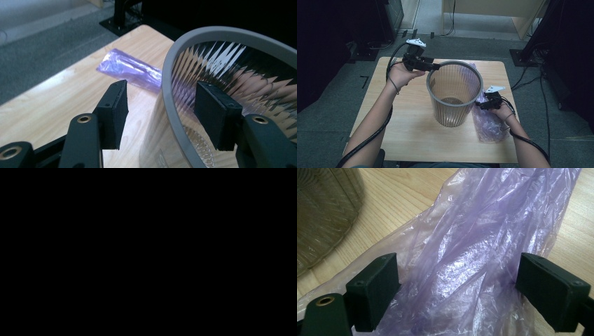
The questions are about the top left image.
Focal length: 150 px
Between the surface at (x=42, y=124) and the surface at (x=42, y=64), the more distant from the lens is the surface at (x=42, y=64).
The wastebasket @ (x=223, y=63) and the surface at (x=132, y=19) sit about one hundred seventy centimetres from each other.
The surface at (x=244, y=47) is at a depth of twenty centimetres.
Going straight from the surface at (x=106, y=133) to the surface at (x=188, y=66) covers fifteen centimetres.
Of the wastebasket @ (x=223, y=63) and the surface at (x=109, y=152), nearest the camera position is the wastebasket @ (x=223, y=63).
Comparing the surface at (x=106, y=133) with the surface at (x=132, y=19), the nearer to the camera is the surface at (x=106, y=133).
From the lens, the surface at (x=188, y=66) is about twenty centimetres away.
